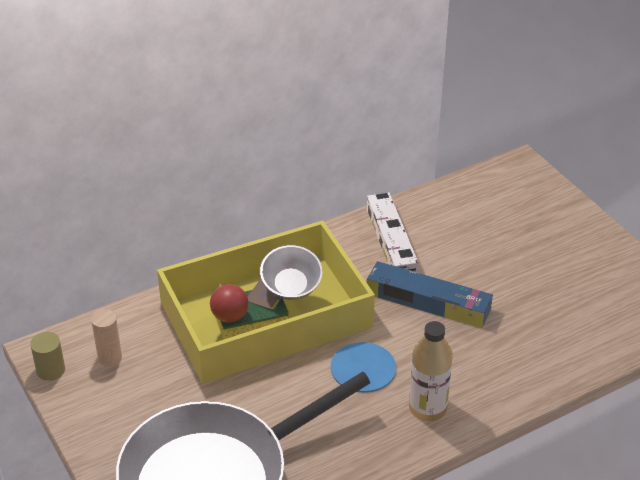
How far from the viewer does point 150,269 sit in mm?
2549

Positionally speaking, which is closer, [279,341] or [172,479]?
[172,479]

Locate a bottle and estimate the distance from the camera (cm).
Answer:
(430,374), 185.5 cm

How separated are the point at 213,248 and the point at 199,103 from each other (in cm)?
37.0

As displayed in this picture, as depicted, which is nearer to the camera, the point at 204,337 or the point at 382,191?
the point at 204,337

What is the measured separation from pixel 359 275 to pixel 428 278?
127 millimetres

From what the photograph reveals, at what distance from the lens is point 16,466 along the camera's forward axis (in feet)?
8.828

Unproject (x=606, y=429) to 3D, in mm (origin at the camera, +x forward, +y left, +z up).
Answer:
(3007, -685, -453)

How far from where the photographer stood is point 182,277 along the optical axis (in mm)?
2092

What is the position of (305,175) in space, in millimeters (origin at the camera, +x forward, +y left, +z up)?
(2620, 30, 134)

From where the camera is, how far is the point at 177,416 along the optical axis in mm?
1890

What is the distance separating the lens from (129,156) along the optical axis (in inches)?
92.34

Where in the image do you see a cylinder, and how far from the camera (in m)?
(47, 356), 1.950 m

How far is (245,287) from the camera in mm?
2139

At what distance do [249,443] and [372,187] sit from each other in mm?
990

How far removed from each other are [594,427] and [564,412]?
109.7 centimetres

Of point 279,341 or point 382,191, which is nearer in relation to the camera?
point 279,341

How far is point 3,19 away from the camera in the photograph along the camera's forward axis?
6.693ft

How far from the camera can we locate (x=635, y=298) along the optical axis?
2.125 metres
